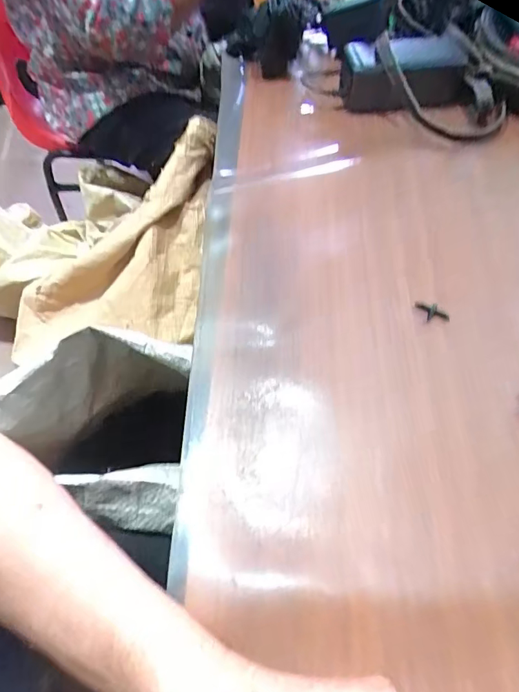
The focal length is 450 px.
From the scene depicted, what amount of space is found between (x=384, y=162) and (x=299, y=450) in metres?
0.31

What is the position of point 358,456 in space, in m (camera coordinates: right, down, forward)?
(0.068, 0.075, 0.310)

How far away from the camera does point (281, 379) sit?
33.5 cm

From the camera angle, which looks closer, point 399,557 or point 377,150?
point 399,557

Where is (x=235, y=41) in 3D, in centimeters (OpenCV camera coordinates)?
(-3.3, -41.2, 61.3)

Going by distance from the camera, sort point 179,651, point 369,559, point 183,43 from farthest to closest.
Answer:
point 183,43
point 369,559
point 179,651

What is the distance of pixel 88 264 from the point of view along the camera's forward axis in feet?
2.38

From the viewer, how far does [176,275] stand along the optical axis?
0.69 m

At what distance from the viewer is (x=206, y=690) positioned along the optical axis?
0.606 ft

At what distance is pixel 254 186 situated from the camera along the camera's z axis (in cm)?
45.0

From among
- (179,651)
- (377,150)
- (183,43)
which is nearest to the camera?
(179,651)

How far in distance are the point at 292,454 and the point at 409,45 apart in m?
0.50

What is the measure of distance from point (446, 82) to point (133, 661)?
24.13 inches

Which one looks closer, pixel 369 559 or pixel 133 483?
pixel 369 559

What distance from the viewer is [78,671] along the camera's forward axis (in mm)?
209

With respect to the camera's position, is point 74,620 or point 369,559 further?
point 369,559

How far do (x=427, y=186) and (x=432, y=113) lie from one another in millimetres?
168

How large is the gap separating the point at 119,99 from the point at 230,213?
553mm

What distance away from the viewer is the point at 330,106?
21.04 inches

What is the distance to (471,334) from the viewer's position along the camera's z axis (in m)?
0.37

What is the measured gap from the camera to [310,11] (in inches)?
23.42

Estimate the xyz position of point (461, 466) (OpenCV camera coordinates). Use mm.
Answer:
(136, 81, 306)

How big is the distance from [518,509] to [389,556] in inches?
3.55
